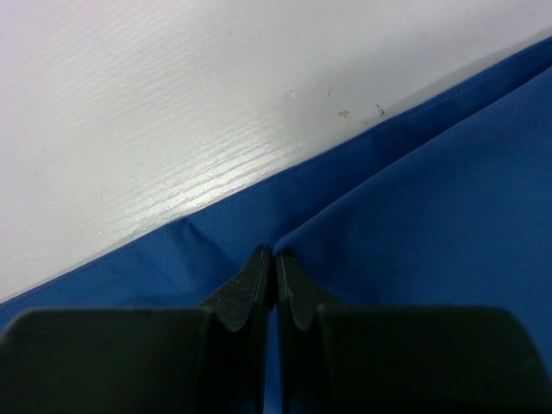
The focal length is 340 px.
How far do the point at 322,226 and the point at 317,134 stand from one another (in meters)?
0.042

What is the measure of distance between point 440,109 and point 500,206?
4.9cm

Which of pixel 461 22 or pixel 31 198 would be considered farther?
pixel 31 198

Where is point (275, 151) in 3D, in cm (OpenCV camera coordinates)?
(0.1, -2.6, 15.9)

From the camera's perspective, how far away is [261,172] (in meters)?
0.162

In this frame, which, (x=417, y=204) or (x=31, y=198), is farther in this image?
(x=31, y=198)

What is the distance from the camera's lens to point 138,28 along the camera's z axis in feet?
0.512

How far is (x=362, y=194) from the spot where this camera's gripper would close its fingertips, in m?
0.048

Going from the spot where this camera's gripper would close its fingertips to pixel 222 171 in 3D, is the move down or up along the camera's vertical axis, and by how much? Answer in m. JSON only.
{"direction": "up", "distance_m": 0.035}

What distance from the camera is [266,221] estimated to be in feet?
0.527

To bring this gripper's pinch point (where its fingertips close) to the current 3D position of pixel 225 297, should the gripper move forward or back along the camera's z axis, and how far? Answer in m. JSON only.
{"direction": "back", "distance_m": 0.062}

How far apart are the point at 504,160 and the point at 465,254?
4.4cm

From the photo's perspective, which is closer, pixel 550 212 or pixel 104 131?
pixel 550 212

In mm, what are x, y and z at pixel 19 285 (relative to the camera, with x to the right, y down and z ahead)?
(-139, 44, 183)

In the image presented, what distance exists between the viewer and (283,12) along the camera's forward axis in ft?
0.490

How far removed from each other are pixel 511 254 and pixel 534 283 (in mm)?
18

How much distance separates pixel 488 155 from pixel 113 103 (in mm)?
171

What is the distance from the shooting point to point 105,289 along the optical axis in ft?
0.577

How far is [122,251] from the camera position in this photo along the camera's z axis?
0.171 metres

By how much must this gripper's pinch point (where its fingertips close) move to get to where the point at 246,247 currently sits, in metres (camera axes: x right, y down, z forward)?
(-0.011, 0.002, 0.015)

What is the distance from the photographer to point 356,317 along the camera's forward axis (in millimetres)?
32

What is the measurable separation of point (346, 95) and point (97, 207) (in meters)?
0.134

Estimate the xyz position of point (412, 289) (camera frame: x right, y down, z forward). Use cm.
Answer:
(6.5, 3.9, 15.8)

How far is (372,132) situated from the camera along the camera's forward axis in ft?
0.490

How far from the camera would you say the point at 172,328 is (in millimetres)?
33
